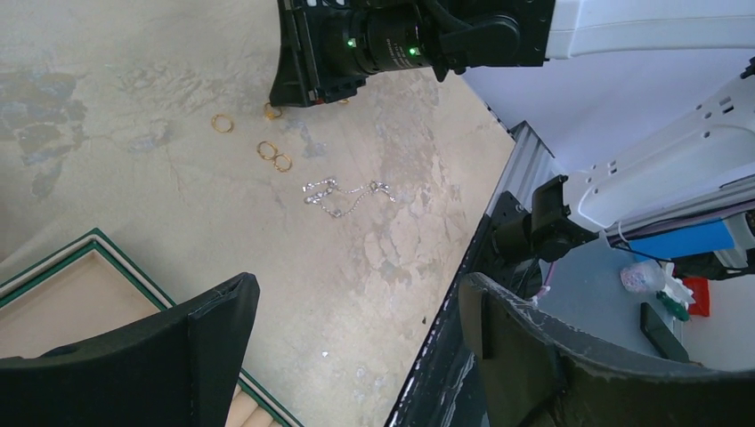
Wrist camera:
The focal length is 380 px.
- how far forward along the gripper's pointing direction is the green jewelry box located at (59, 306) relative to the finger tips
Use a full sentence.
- The remaining forward travel before the fingers are even with the green jewelry box located at (59, 306) is 4.2 centimeters.
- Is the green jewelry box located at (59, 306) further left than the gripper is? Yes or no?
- Yes.
